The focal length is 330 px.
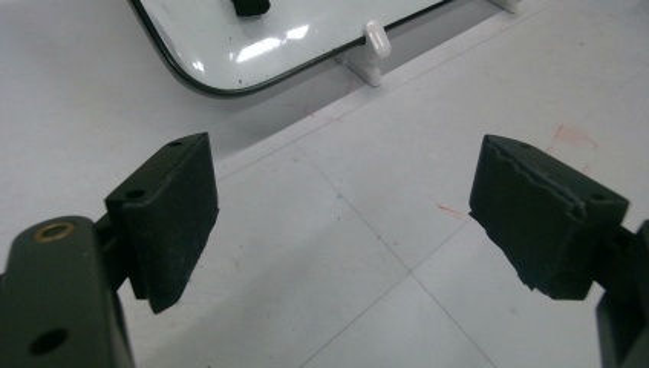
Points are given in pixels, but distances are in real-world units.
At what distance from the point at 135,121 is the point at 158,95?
0.023 m

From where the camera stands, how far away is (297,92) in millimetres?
210

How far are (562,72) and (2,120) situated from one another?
14.31 inches

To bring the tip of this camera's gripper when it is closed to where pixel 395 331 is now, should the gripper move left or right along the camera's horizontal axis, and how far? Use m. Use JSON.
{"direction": "right", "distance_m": 0.025}

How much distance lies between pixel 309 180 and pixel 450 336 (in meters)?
0.097

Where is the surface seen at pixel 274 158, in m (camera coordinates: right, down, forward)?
(-0.027, -0.014, 0.180)

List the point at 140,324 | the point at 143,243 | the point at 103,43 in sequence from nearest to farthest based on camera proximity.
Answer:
the point at 143,243, the point at 140,324, the point at 103,43

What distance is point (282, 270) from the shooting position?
148 millimetres

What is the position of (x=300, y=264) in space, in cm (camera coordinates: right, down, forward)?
(-1.1, 3.6, 15.0)

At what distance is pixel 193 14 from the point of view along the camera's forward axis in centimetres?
14.9

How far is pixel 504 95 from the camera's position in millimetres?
228

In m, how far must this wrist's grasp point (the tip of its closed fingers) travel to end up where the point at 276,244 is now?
0.063

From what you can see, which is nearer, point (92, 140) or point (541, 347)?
point (541, 347)

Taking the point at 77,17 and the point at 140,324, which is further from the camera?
the point at 77,17

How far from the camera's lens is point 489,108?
0.719ft

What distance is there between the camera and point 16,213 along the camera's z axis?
14.9cm

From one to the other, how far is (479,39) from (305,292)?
0.239 metres

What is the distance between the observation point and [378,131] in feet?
0.651

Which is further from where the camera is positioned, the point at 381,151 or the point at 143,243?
the point at 381,151

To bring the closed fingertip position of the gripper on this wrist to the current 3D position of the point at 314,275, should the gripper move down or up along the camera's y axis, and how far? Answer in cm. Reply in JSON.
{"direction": "down", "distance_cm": 4.5}

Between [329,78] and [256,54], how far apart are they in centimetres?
6.7

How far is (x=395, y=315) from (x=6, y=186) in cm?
18.9

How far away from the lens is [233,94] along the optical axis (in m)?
0.160

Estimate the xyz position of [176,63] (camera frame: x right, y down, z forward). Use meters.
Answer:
(-0.065, -0.053, 0.146)

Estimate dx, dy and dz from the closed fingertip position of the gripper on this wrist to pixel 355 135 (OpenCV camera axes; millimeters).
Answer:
(14, -24, 87)

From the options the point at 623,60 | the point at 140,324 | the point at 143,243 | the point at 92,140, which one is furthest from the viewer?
the point at 623,60

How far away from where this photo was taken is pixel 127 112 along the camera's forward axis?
188 mm
